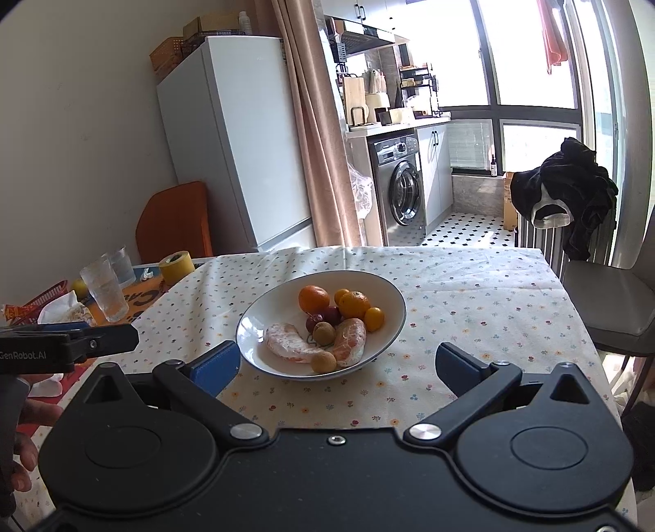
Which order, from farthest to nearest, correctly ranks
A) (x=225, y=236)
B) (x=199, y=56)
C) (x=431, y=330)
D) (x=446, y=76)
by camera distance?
(x=446, y=76) > (x=225, y=236) > (x=199, y=56) > (x=431, y=330)

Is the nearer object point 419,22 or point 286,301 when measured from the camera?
point 286,301

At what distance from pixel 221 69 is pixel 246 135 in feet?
0.935

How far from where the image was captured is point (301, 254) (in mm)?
612

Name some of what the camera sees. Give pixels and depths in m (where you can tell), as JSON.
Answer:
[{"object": "cloth stand stacked glasses", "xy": [105, 293]}, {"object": "grey chair", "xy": [614, 303]}, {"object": "white plate", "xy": [385, 295], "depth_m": 0.385}, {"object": "yellow tape roll", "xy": [176, 267], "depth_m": 0.611}]

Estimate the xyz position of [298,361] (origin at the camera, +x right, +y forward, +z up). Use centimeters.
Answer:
(-4.2, 32.8, -10.1)

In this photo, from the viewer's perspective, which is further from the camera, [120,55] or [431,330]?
[120,55]

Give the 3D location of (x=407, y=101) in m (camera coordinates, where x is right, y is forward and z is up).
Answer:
(0.669, 2.510, 1.593)

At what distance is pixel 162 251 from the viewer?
1.205 m

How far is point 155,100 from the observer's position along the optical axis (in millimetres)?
1134

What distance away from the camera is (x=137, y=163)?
45.64 inches

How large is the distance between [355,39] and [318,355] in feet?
6.999

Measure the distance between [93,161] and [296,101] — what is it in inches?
37.71

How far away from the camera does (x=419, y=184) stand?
6.870ft

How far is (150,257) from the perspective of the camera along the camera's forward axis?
122.7cm

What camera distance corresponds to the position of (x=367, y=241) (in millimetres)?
1759

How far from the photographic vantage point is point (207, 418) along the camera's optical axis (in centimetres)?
5.9

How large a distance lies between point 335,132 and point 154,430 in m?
1.408
